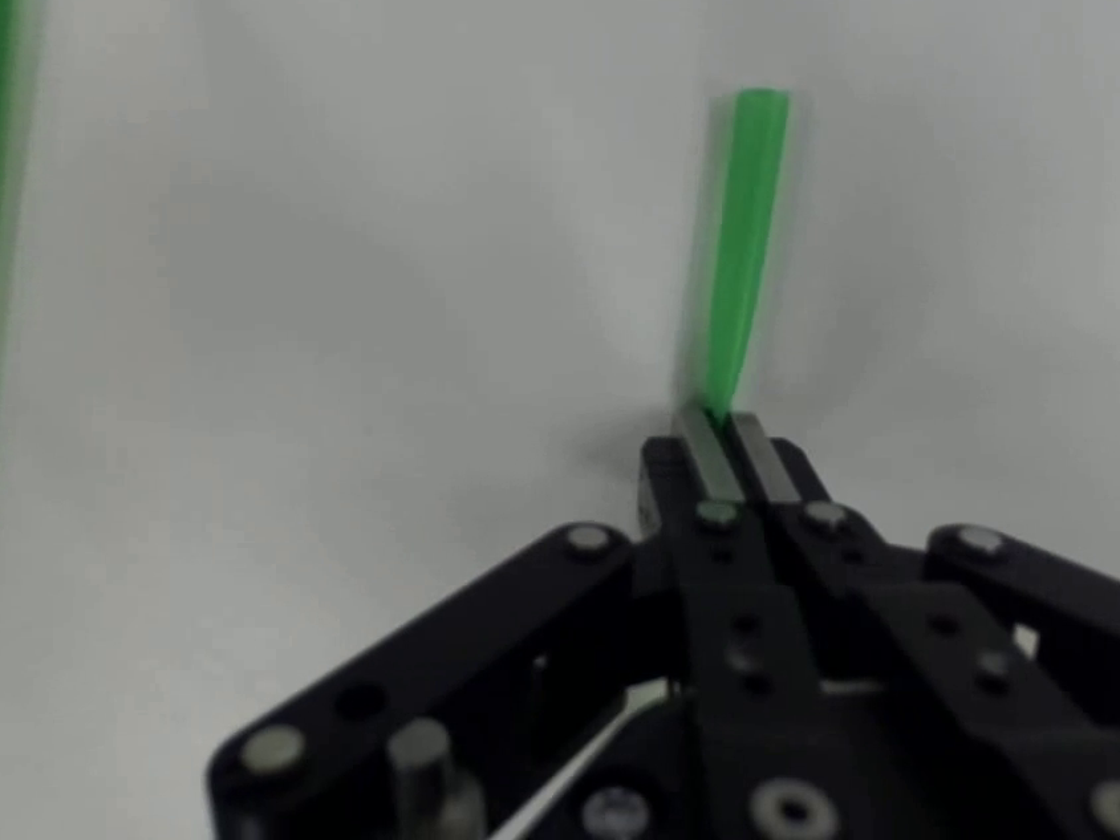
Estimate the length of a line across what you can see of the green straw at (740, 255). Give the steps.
True size ≈ 5.8 cm
Opposite edges: (717, 419), (764, 89)
Apparent size = √((764 - 717)² + (419 - 89)²) = 333 px
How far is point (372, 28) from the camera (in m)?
0.140
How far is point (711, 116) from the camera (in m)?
0.145
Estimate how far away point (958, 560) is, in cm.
11.6
